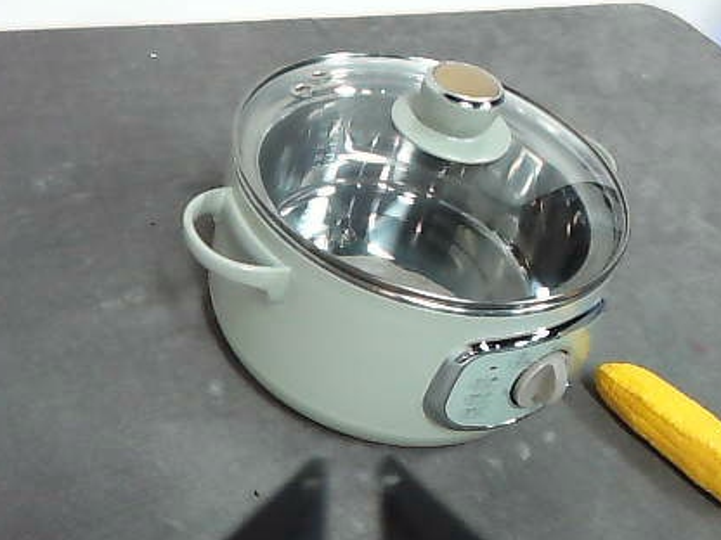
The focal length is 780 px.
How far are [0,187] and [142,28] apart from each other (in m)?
0.28

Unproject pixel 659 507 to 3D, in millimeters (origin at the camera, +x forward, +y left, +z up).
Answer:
(491, -188, -151)

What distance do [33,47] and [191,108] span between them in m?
0.16

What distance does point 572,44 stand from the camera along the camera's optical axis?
0.98m

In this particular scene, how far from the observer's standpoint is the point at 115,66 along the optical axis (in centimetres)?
73.3

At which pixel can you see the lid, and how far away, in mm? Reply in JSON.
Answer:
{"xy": [357, 170], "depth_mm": 550}

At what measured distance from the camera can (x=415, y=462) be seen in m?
0.48

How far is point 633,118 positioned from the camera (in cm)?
86.8

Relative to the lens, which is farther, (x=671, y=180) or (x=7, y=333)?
(x=671, y=180)

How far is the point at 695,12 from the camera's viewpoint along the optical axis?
4.001 ft

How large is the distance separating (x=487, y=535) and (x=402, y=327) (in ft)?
0.49

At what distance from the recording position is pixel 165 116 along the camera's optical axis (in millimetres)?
694

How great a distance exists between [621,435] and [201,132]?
42.0cm

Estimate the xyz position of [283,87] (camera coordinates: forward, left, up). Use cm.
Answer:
(49.7, 4.8, 11.3)

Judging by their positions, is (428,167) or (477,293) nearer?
(428,167)

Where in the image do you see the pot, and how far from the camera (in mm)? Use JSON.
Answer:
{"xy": [321, 350], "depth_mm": 419}

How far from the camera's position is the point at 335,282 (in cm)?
39.1

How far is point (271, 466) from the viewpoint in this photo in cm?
45.4

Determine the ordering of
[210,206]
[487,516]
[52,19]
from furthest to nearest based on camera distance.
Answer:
[52,19], [487,516], [210,206]
